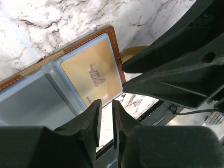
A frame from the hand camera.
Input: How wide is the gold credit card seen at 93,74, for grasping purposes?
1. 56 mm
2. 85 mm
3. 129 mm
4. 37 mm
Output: 1.
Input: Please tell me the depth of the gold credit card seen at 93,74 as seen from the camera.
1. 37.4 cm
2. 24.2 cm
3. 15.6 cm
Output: 3.
